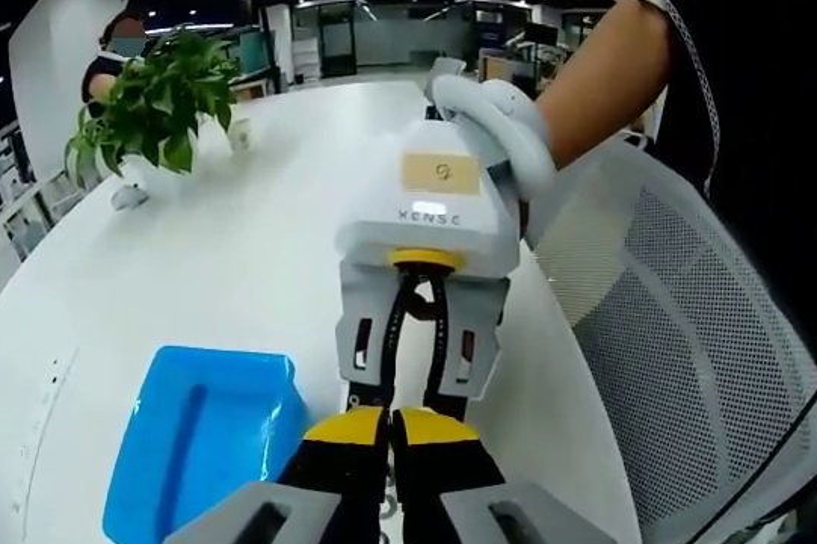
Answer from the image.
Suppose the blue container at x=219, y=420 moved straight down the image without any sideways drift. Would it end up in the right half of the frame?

No.

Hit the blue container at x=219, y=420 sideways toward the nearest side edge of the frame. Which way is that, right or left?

Left.

